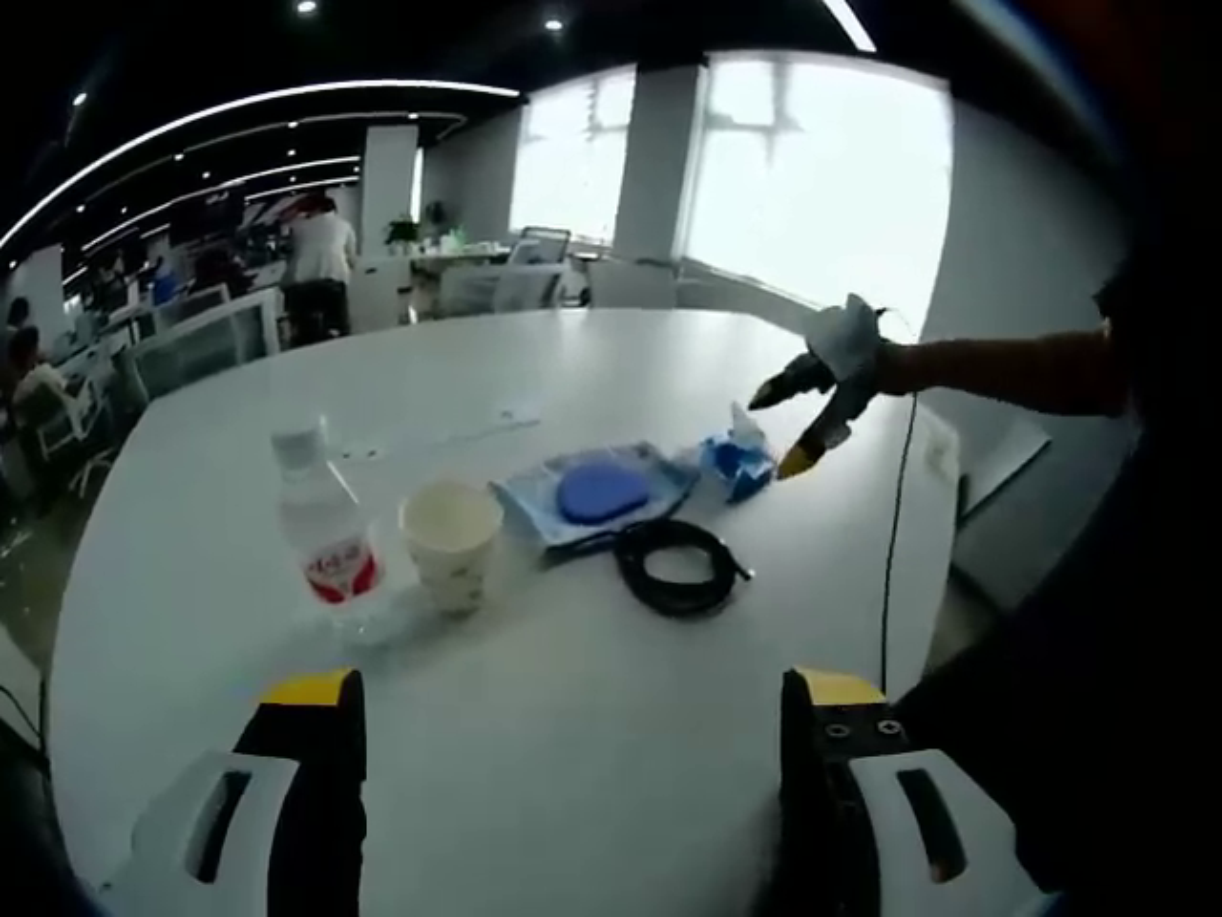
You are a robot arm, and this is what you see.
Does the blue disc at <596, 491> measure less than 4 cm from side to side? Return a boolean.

false

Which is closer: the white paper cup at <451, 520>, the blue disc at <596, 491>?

the white paper cup

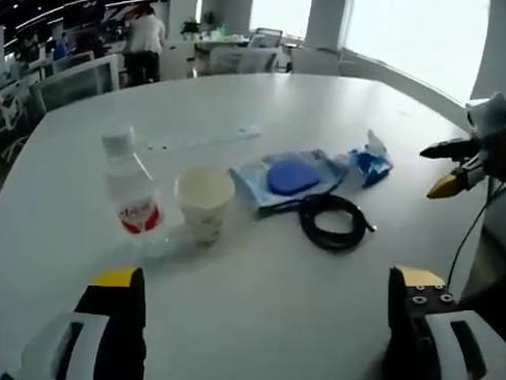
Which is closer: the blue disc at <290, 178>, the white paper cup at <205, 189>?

the white paper cup

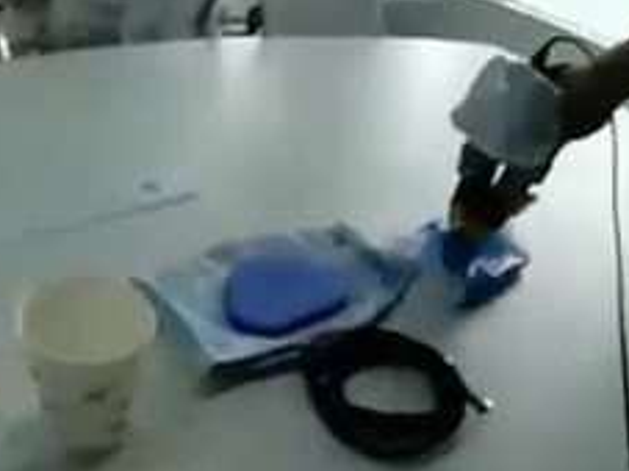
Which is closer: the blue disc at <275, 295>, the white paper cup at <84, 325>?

the white paper cup

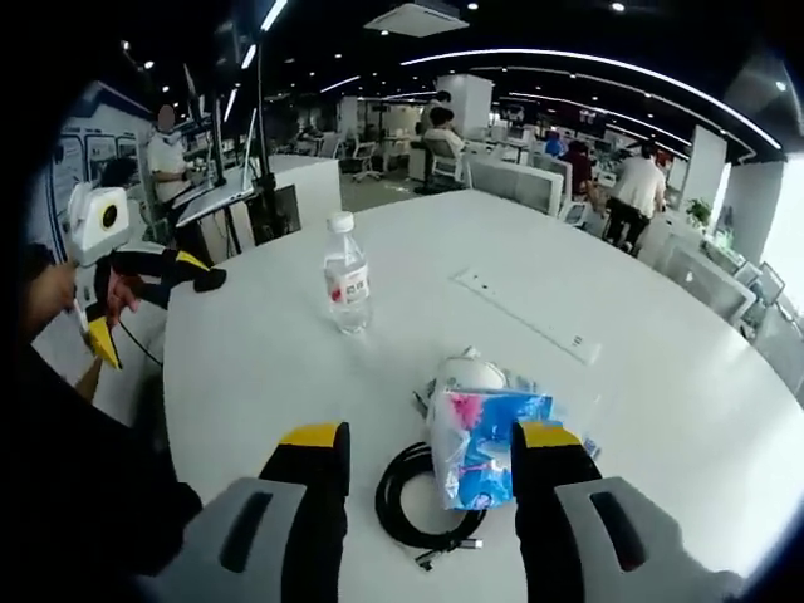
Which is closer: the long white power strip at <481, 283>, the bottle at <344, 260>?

the bottle

